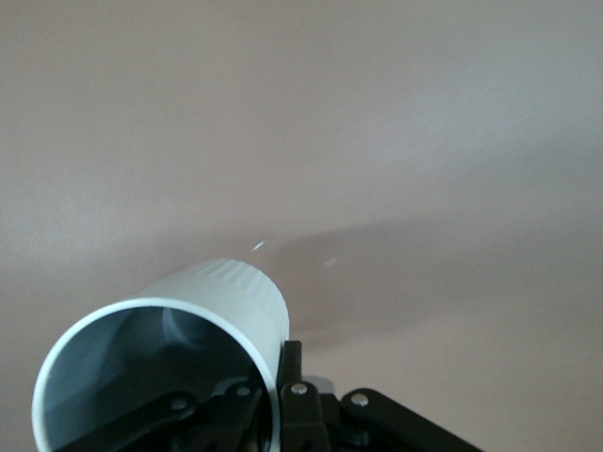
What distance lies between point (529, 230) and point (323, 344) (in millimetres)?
188

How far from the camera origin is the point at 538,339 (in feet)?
0.964

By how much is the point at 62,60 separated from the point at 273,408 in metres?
0.305

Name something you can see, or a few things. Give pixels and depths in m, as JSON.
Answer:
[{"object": "cup", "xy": [165, 363], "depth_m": 0.190}]

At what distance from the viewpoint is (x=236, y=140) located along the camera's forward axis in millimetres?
286

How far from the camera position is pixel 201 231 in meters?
0.294

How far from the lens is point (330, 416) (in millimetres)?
109

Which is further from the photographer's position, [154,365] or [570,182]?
[570,182]

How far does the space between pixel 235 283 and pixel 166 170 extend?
0.160 meters

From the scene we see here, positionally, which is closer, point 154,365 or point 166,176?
point 154,365

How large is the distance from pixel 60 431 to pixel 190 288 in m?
0.064

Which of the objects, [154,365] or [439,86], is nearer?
[154,365]

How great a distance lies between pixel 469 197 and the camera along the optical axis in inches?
11.20

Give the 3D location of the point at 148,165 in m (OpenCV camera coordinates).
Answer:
(-0.124, -0.050, 0.290)

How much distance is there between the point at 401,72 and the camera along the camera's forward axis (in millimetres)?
276

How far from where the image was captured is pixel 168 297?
12.6 centimetres

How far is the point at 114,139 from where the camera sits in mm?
288

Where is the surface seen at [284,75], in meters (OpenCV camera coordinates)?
(-0.015, -0.117, 0.280)
